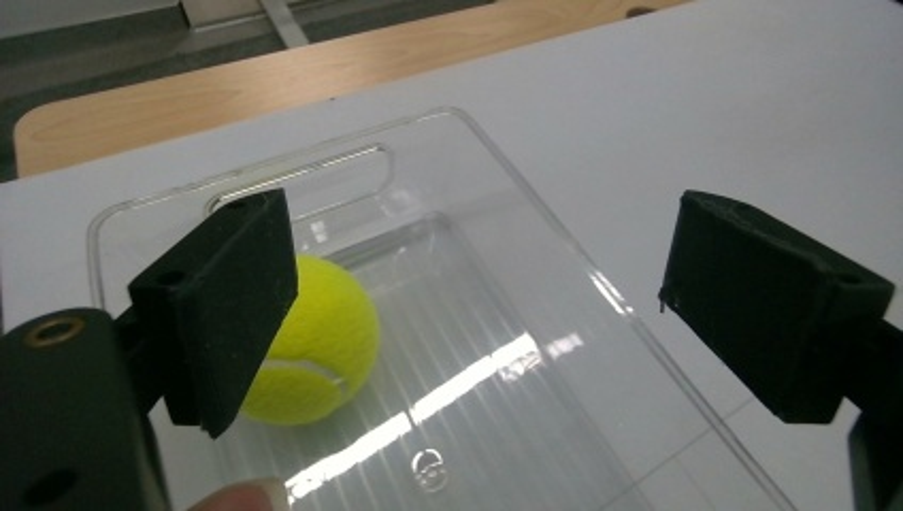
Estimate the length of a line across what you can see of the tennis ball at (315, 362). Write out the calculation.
Actual size: about 6.0 cm
Edge pixels: (293, 424), (349, 272)
Size in pixels = sqrt((349 - 293)^2 + (424 - 272)^2) = 162 px
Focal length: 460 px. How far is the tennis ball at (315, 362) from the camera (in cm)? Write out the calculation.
Depth = focal length * actual size / size in pixels = 460 * 6.0 / 162 = 17.0 cm
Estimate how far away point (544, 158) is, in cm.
30.9
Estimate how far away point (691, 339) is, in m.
0.244
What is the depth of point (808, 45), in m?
0.433
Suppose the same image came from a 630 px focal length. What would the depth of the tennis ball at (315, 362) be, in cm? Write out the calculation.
Depth = focal length * actual size / size in pixels = 630 * 6.0 / 162 = 23.3 cm
